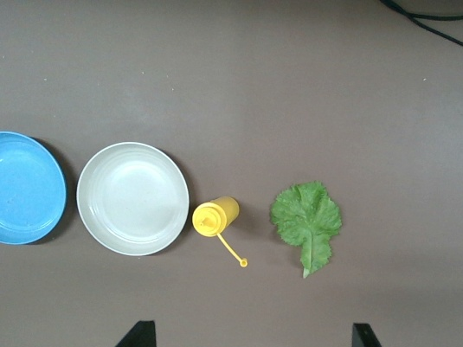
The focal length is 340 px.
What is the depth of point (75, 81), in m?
0.581
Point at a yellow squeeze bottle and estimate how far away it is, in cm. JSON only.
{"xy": [214, 215], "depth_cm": 44.9}
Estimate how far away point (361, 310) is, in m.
0.618
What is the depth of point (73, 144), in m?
0.595
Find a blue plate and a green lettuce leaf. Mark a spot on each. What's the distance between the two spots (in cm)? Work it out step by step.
Blue plate: pixel (33, 192), depth ≈ 59.7 cm
Green lettuce leaf: pixel (306, 220), depth ≈ 58.5 cm
Difference in the image plane ≈ 49.3 cm
Depth difference = 59.7 - 58.5 = 1.2 cm
Straight-line distance = sqrt(difference in the image plane^2 + depth difference^2) = sqrt(49.3^2 + 1.2^2) = 49.3 cm
